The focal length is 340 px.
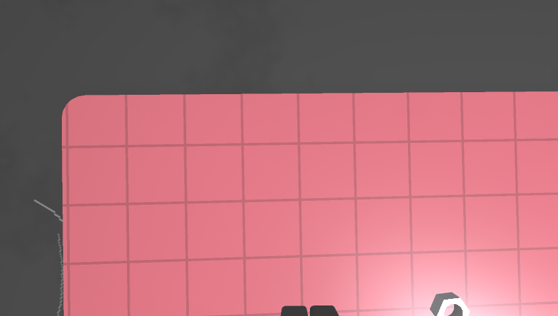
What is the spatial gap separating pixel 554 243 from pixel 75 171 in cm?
21.9

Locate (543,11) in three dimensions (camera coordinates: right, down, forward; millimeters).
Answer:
(126, -70, 161)

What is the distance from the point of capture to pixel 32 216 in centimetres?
14.8

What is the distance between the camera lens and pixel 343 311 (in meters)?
0.151

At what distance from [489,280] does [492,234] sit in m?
0.021

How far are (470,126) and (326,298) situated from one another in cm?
10.3

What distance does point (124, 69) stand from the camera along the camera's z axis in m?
0.151

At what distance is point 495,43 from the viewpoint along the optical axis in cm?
16.0

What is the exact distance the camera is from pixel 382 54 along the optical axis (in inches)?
6.17

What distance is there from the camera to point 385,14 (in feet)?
0.515

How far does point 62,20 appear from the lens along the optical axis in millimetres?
150

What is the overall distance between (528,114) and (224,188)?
0.145 m

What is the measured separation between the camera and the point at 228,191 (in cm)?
14.9

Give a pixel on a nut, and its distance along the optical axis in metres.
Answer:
[446,300], 0.147 metres

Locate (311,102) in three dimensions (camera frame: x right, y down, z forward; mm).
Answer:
(15, -25, 152)
